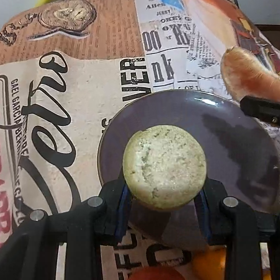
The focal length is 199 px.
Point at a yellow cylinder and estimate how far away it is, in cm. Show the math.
Location: (164, 171)
Edges: (125, 180), (204, 154)
Size in the image = sqrt((204 - 125)^2 + (180 - 154)^2) = 83 px
True size: about 3.9 cm
Distance from the camera = focal length * true size / size in the image = 199 * 3.9 / 83 = 9.4 cm
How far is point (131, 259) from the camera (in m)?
0.14
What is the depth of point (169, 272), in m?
0.11
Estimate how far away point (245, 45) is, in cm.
35.2
